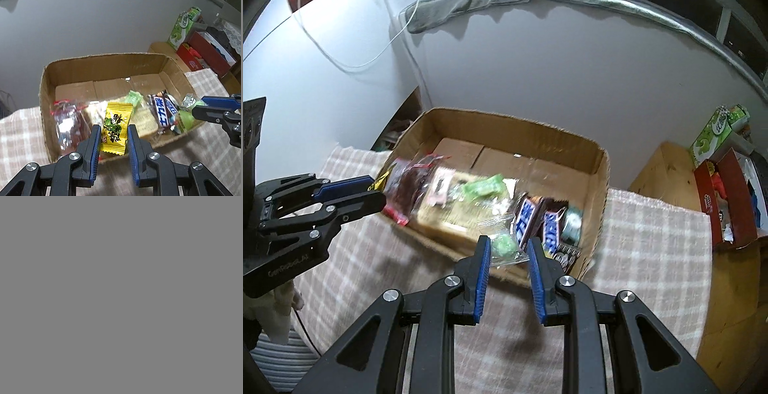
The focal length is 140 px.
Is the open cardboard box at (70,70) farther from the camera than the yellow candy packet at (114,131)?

Yes.

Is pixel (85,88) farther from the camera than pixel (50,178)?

Yes.

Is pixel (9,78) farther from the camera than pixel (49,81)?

Yes.

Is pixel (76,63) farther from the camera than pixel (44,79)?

Yes.

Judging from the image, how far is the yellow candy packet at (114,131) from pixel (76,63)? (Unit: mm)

164

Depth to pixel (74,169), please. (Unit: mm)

72

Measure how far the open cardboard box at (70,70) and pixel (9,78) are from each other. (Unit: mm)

592

